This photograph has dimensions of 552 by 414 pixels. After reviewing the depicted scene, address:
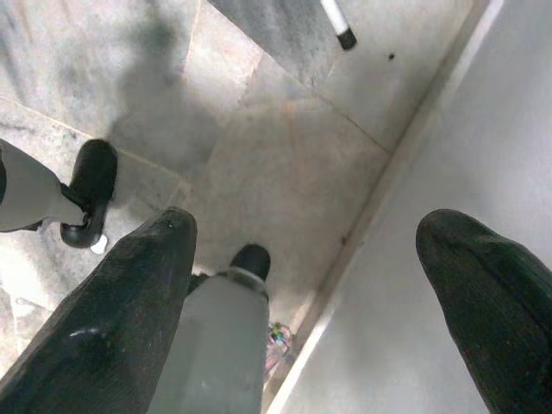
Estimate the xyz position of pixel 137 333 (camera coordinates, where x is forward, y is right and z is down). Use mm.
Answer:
(62, -24, 23)

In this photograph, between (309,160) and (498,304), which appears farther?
(309,160)

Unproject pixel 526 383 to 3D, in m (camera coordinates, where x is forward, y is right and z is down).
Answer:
(0.061, 0.044, 0.031)

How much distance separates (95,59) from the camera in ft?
2.045

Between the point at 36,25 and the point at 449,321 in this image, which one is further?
the point at 36,25

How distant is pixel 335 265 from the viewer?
644 mm

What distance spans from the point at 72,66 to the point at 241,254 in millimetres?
450

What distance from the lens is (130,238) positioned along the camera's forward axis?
0.077 metres

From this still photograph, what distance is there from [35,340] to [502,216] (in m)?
0.347

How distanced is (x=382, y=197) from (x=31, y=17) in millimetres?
687

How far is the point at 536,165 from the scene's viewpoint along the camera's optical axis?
298 millimetres

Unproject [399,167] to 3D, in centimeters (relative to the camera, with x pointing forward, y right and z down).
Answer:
(57.8, 20.4, -5.8)

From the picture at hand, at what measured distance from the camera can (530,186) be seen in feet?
0.961

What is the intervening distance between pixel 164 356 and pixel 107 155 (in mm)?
615

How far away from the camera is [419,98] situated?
0.633m

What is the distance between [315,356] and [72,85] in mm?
630

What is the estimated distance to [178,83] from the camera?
0.628 meters

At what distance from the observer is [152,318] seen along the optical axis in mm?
68

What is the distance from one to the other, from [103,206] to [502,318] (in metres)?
0.648

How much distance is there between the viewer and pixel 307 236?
25.48 inches

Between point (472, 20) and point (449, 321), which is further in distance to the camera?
point (472, 20)
